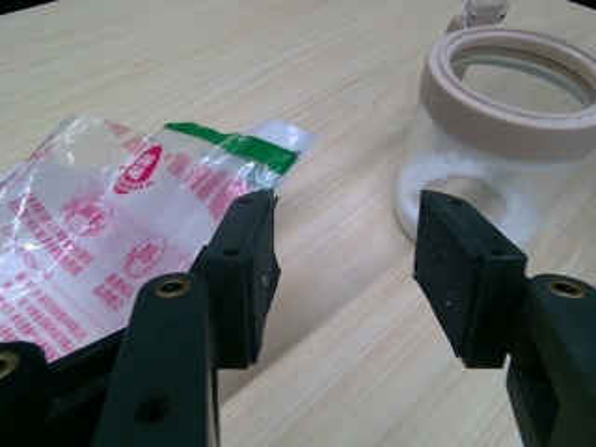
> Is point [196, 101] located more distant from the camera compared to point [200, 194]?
Yes.
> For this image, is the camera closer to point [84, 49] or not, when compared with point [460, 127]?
No.
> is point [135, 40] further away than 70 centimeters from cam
No.
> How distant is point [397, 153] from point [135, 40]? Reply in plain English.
About 26.4 centimeters.
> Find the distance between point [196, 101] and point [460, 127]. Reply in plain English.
The distance is about 21.3 centimeters.
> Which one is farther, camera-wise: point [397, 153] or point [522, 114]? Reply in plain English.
Point [397, 153] is more distant.
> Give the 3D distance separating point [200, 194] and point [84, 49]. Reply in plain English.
The distance is about 27.6 centimeters.
